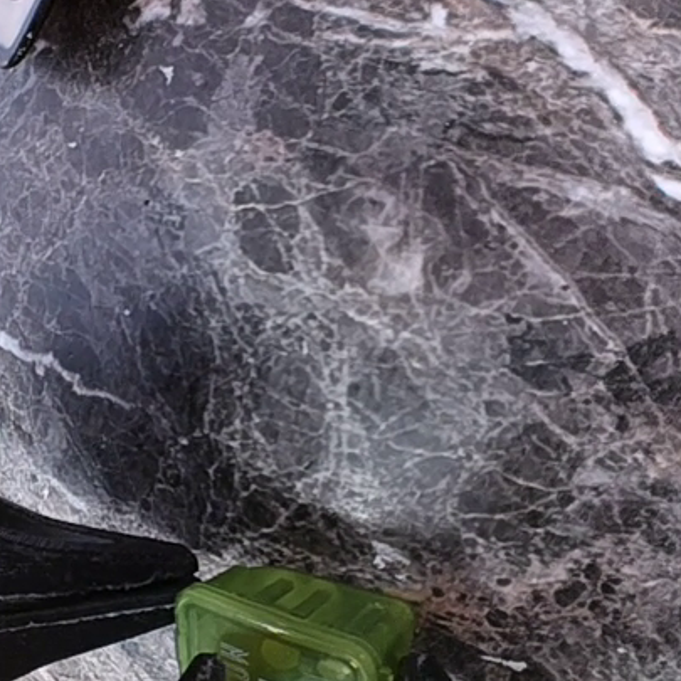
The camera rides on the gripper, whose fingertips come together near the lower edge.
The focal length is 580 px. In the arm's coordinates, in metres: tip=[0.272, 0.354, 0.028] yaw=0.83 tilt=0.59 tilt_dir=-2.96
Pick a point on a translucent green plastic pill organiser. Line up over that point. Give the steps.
Translucent green plastic pill organiser: pixel (311, 649)
Spot straight below the gripper: (314, 678)
Offset right in the image ≈ 0.004 m
Offset up in the image ≈ 0.012 m
Image right, in the arm's axes = (cos(yaw), sin(yaw)) = (cos(0.83), sin(0.83)) = (0.675, 0.738)
Image up, in the arm's axes = (-sin(yaw), cos(yaw)) = (-0.738, 0.675)
Move = offset right × image right + offset up × image up = 0.004 × (0.675, 0.738) + 0.012 × (-0.738, 0.675) = (-0.006, 0.011) m
Target = tip + move = (0.272, 0.354) + (-0.006, 0.011) = (0.266, 0.365) m
Length of the move = √((-0.006)² + 0.011²) = 0.013 m
Lined up before moving (within 0.02 m)? 0.013 < 0.02, so yes
